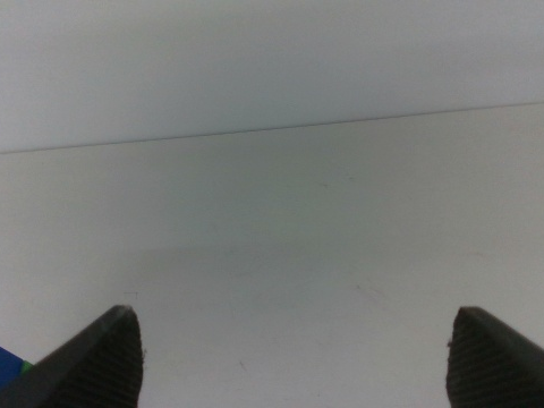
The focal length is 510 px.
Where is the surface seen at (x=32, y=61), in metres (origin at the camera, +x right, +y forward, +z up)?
(-0.268, 0.571, 0.159)

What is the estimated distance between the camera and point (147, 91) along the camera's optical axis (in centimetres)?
60.1

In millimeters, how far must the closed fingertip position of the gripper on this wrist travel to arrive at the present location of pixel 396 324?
373

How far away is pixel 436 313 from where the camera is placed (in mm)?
468

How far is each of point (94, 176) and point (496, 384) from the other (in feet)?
2.001

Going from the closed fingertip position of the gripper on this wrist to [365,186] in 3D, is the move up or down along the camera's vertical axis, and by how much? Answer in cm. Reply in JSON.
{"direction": "up", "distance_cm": 5.2}

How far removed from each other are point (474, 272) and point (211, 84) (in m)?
0.345

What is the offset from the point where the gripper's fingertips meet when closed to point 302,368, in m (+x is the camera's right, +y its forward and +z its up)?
(0.022, 0.339, -0.115)

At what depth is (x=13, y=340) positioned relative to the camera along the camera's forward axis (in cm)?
51.7

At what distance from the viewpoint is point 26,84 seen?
598mm

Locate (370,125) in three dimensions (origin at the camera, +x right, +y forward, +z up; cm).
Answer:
(11.7, 61.8, 9.4)

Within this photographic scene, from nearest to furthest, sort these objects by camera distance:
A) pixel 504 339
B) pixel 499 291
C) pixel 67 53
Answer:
1. pixel 504 339
2. pixel 499 291
3. pixel 67 53

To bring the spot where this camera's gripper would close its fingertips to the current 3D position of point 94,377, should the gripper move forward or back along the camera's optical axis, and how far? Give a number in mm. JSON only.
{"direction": "back", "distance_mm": 27}

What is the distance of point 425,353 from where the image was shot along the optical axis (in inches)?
17.66

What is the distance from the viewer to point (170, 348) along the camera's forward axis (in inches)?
19.28

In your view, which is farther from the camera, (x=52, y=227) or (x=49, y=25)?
(x=52, y=227)

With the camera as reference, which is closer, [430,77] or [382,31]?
[382,31]

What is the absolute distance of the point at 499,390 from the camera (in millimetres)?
96

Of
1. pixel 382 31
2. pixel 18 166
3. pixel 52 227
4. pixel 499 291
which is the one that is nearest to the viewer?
pixel 499 291

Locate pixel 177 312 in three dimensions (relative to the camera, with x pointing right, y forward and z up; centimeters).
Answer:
(-9.5, 51.1, -10.9)

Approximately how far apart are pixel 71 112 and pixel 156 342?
0.316 metres

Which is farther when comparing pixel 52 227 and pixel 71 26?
pixel 52 227

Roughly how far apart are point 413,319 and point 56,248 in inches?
15.51

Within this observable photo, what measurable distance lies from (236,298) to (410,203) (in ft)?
0.681

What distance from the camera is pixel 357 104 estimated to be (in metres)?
0.606

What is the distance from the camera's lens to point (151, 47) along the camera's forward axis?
0.551 m

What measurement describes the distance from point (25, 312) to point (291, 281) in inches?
11.12
